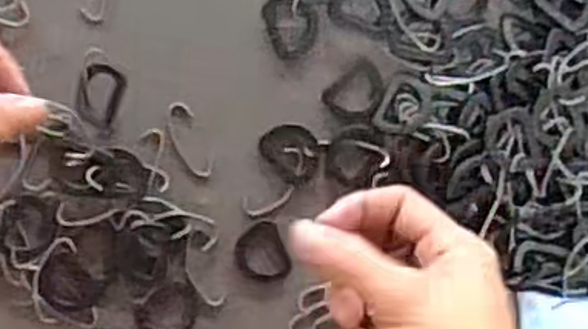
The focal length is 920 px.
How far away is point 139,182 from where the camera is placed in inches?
16.36

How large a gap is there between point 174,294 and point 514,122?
0.179 m

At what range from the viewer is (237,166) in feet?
1.405

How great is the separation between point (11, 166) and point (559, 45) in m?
0.263

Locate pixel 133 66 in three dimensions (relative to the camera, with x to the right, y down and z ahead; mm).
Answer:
(-73, -44, 416)

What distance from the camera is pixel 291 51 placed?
1.425ft

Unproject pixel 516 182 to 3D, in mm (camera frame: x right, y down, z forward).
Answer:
(105, 8, 441)

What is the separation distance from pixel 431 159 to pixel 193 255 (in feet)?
0.398

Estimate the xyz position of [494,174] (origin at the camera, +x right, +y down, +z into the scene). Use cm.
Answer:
(9.4, 0.5, 43.8)

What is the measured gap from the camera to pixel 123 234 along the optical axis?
41.4 cm

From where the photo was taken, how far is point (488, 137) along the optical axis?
17.29 inches

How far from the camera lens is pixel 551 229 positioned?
44.8 cm

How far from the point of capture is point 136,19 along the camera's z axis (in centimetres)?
41.7

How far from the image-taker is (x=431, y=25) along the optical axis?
0.446m

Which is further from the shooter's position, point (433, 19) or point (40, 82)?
point (433, 19)

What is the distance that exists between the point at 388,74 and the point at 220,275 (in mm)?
125

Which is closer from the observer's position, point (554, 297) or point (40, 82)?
point (40, 82)

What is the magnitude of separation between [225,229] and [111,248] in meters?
0.053

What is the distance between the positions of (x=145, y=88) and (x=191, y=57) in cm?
2.6

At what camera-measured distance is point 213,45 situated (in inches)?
16.80
